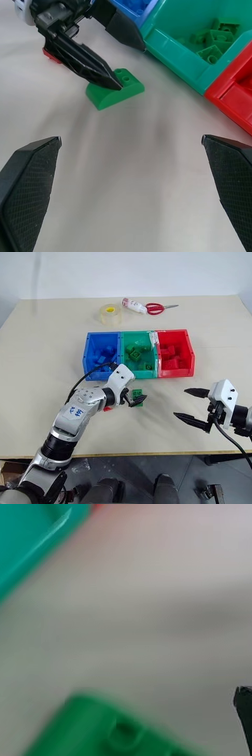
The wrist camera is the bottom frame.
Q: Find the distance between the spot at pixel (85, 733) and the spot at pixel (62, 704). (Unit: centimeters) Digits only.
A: 1.7
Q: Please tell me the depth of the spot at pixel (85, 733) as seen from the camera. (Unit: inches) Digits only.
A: 5.3
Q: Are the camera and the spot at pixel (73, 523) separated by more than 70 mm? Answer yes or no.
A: Yes.
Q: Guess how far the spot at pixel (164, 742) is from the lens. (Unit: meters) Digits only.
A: 0.133
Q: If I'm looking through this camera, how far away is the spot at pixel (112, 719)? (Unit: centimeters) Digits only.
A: 13.8
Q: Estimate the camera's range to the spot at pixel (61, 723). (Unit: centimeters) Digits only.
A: 13.9
